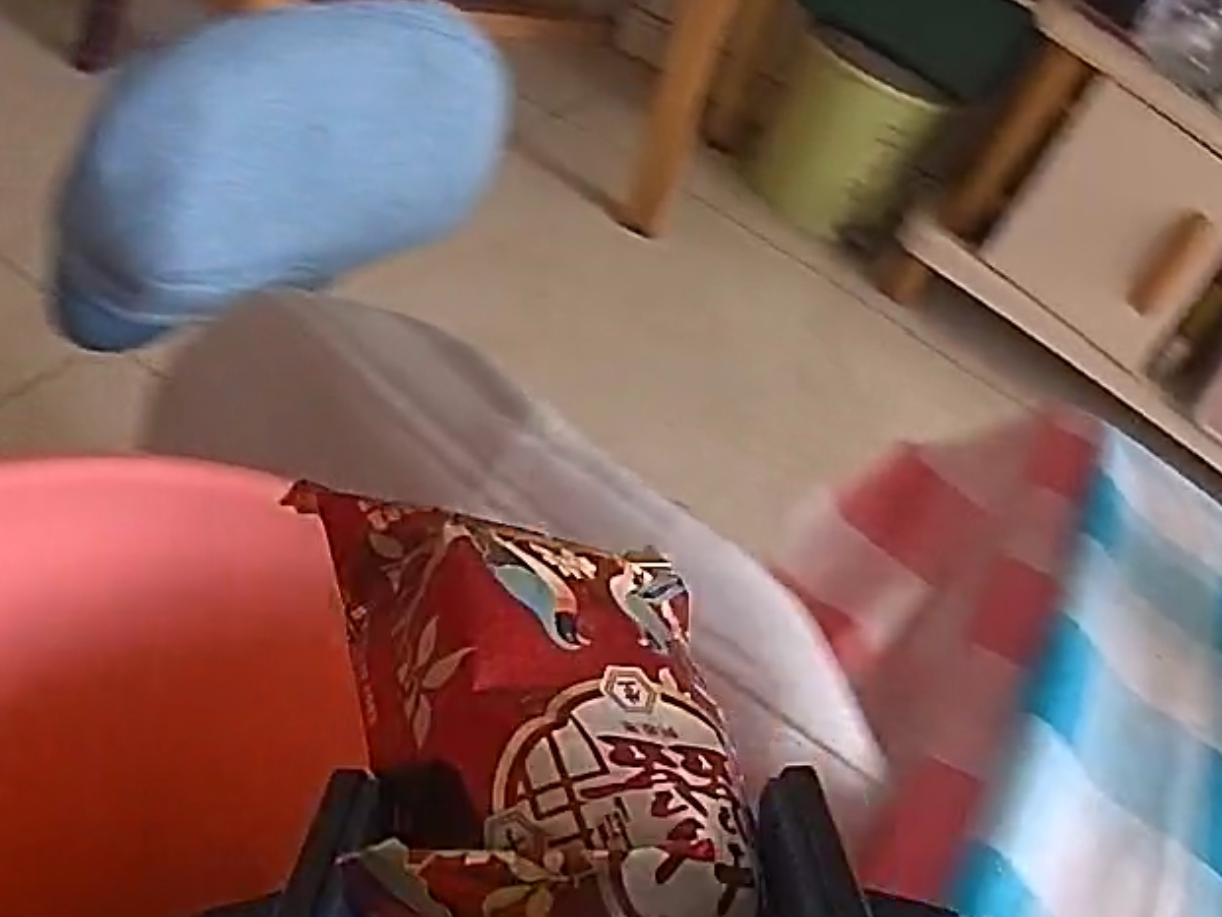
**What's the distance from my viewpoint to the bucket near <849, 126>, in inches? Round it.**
The depth is 57 inches.

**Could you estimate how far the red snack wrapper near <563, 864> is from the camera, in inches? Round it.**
Looks like 4 inches.

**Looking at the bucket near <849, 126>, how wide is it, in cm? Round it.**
It's about 19 centimetres across.

